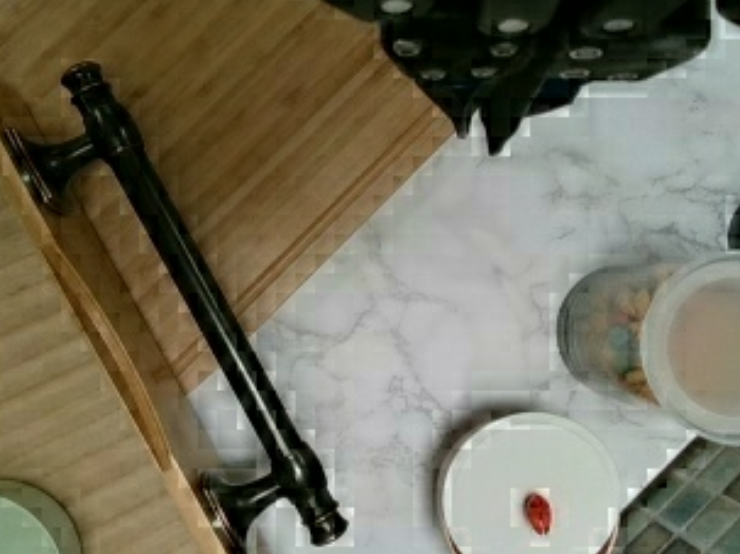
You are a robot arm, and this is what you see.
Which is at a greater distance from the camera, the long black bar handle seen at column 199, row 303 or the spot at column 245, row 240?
The spot at column 245, row 240
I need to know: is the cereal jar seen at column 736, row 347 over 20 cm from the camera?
Yes
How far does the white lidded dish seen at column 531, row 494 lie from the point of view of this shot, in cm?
48.4 cm
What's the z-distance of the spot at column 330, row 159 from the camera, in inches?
20.2 in
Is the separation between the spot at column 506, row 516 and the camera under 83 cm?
Yes
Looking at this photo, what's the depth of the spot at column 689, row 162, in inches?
21.8 in
